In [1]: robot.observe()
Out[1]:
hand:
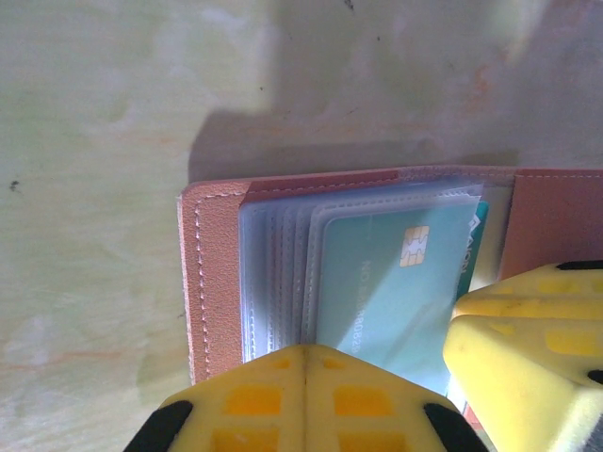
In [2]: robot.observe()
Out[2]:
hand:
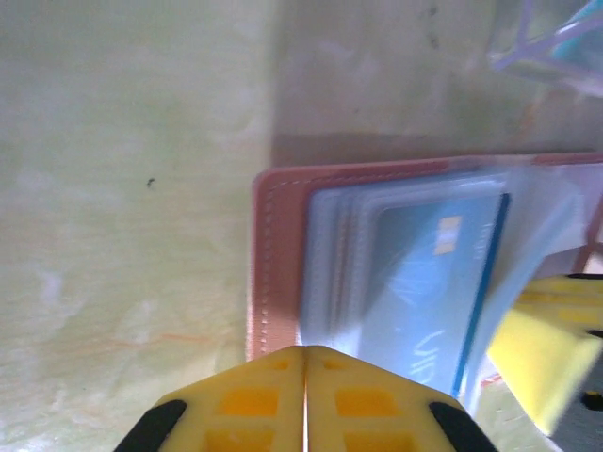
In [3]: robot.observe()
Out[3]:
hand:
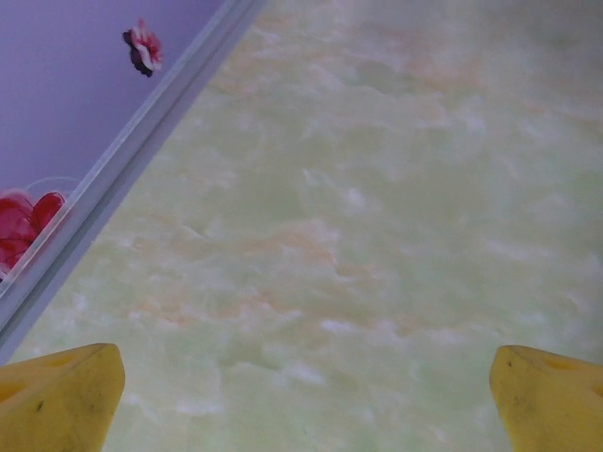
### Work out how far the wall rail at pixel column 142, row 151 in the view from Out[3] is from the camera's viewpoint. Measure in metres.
0.259 metres, roughly.

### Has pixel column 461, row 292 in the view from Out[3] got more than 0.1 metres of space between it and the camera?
Yes.

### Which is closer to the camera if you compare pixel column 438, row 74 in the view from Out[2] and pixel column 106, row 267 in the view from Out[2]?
Pixel column 106, row 267 in the view from Out[2] is nearer.

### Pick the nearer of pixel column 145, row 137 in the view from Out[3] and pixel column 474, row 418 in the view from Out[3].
Pixel column 474, row 418 in the view from Out[3].

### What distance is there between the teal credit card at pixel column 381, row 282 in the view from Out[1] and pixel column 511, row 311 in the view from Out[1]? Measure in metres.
The distance is about 0.041 metres.

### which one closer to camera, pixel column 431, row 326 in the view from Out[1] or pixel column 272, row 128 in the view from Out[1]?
That's pixel column 272, row 128 in the view from Out[1].

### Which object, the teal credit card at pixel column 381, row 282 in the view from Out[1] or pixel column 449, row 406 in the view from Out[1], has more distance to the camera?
The teal credit card at pixel column 381, row 282 in the view from Out[1] is more distant.

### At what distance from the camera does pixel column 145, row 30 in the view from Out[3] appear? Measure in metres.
I'd say 0.307 metres.

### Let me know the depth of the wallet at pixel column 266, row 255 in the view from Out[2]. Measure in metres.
It's 0.092 metres away.

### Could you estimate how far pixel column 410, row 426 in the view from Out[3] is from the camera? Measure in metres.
Roughly 0.147 metres.

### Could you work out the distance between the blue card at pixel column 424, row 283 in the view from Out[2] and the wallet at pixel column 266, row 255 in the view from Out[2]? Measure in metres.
approx 0.047 metres

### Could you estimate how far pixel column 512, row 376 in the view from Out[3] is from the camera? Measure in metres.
It's roughly 0.086 metres from the lens.

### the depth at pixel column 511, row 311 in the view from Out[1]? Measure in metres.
Roughly 0.105 metres.

